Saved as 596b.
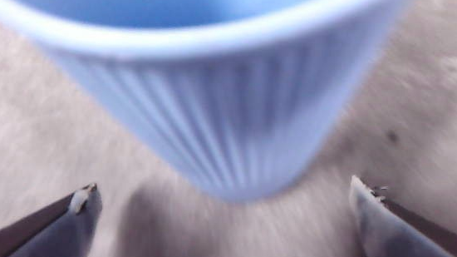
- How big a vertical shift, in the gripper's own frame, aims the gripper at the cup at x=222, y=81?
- 6.0 cm up
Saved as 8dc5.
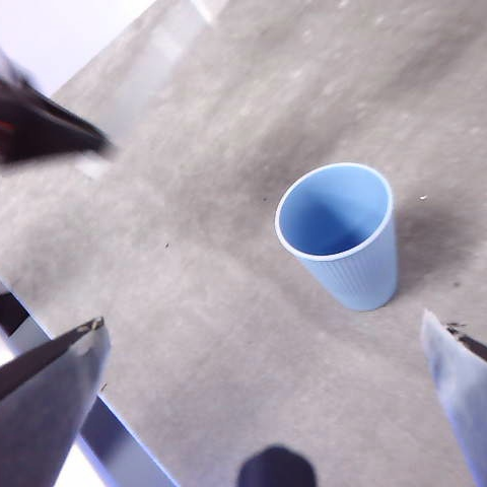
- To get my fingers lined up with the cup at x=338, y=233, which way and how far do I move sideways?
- 5.8 cm to the right
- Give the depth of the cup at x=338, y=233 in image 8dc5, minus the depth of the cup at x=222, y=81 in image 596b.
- 33.2 cm
